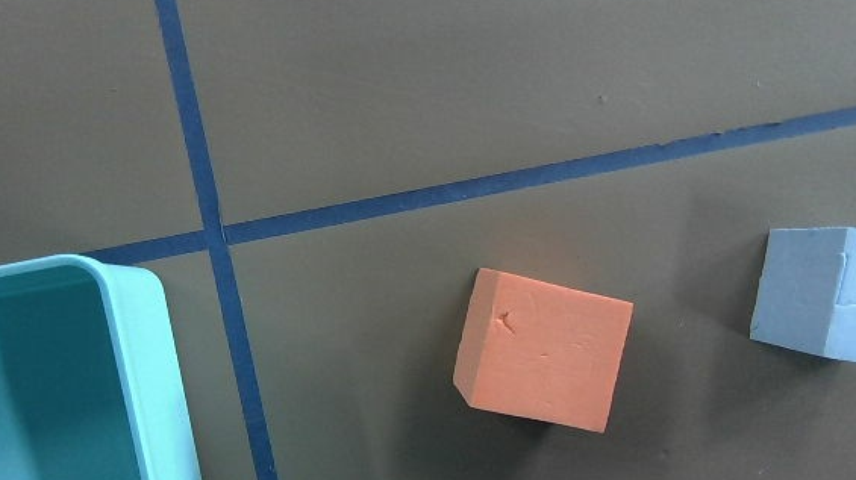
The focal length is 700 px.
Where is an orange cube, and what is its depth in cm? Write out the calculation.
Pixel: (541, 347)
Endpoints: (525, 416), (556, 285)
Size in pixels = sqrt((556 - 525)^2 + (416 - 285)^2) = 135 px
True size ≈ 5.9 cm
Depth = focal length * true size / size in pixels = 700 * 5.9 / 135 = 30.6 cm
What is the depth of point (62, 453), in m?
0.340
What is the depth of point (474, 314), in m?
0.341
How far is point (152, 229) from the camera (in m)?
0.342
